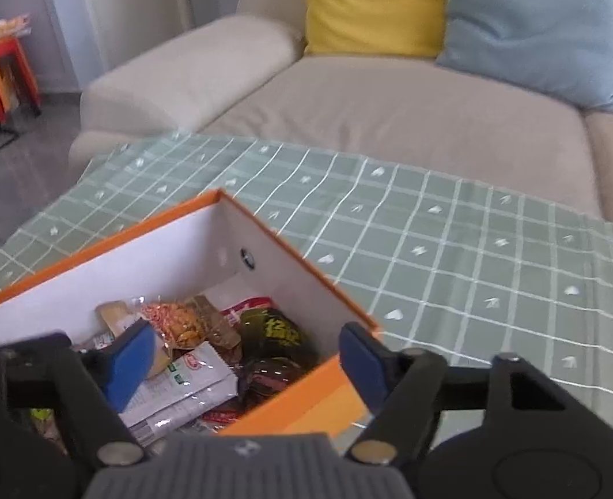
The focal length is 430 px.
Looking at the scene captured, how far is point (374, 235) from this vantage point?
0.51 metres

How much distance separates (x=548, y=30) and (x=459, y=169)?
45.4 cm

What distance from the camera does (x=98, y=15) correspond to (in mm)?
1951

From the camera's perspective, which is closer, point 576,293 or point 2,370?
point 2,370

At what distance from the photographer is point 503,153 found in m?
0.61

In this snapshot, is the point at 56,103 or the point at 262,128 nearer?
the point at 262,128

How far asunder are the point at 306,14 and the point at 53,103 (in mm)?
1840

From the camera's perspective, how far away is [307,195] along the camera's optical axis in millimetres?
577

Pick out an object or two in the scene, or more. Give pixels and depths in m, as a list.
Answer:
- green checked tablecloth [513, 276]: 0.443 m
- orange-rimmed white box [162, 258]: 0.393 m

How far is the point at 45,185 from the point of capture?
148.8 cm

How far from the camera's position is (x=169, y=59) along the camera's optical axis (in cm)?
87.5

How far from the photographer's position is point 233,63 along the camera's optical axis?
0.92m

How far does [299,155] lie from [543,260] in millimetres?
388

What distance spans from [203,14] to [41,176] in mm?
1664

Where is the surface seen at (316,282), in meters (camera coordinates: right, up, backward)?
(0.007, -0.024, -0.312)

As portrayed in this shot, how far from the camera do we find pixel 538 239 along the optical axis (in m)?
0.48

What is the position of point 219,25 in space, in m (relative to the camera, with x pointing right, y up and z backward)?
(-0.225, 0.608, -1.047)

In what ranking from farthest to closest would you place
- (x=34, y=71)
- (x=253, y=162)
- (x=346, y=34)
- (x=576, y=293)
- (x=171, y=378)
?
(x=34, y=71) → (x=346, y=34) → (x=253, y=162) → (x=576, y=293) → (x=171, y=378)
